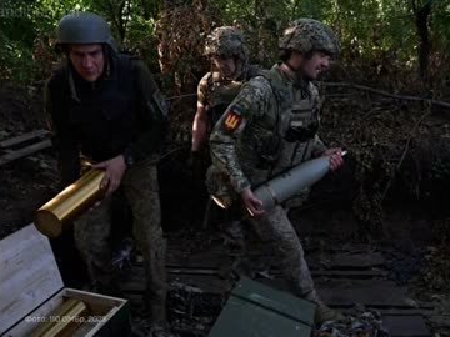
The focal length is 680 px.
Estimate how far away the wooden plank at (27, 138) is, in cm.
375.3
